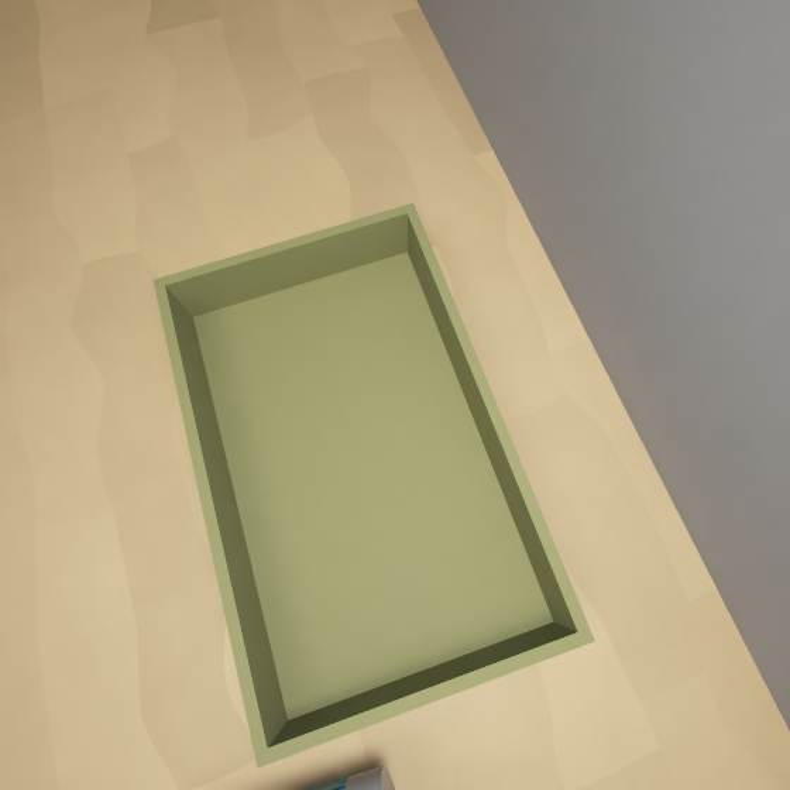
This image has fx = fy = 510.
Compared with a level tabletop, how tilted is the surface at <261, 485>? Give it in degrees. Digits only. 0
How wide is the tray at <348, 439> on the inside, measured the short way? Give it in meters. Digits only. 0.133
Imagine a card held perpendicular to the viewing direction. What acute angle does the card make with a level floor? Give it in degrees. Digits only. 18
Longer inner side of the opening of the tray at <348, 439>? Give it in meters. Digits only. 0.218
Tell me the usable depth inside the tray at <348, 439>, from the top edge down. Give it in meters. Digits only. 0.037
